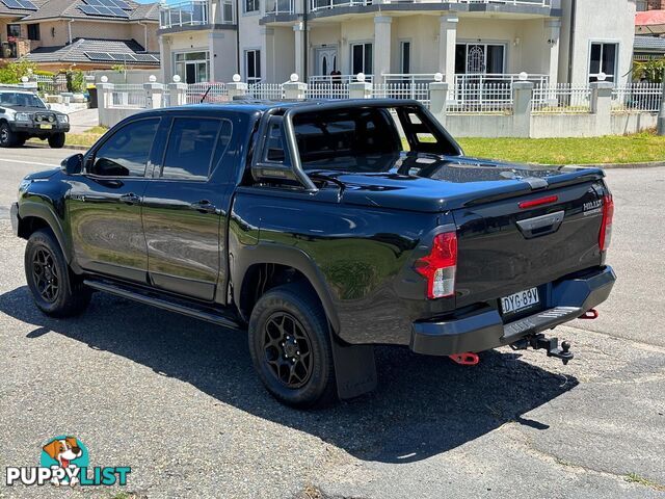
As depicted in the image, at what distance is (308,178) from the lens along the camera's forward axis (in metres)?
4.90

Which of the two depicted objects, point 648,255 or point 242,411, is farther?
point 648,255

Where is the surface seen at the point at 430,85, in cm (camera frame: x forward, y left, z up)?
(2480, -290, 483)

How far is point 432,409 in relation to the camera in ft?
16.5

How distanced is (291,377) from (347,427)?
0.47 metres

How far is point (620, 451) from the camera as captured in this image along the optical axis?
174 inches

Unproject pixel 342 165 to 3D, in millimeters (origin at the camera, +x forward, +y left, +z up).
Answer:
(5688, -67, 567)

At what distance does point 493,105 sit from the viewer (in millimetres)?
25531

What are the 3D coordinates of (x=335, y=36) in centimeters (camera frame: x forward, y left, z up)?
(3575, -11, 905)

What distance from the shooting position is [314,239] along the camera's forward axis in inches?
184

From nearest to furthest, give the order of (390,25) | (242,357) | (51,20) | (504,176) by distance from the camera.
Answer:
(504,176)
(242,357)
(390,25)
(51,20)

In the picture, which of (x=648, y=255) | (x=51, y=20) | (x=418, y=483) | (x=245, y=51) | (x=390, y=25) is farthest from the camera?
(x=51, y=20)

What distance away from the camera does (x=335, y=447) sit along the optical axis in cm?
451

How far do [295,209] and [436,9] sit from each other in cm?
2774

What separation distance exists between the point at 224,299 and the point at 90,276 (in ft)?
5.36

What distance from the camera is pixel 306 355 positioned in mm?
4902

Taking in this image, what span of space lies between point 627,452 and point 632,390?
0.96 m

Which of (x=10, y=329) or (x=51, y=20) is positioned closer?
(x=10, y=329)

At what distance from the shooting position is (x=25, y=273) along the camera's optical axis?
7828 millimetres

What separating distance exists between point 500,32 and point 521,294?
100 feet

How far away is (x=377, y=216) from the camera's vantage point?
4.43 meters

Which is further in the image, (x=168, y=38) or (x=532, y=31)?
(x=168, y=38)

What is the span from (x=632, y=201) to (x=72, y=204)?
10.1m
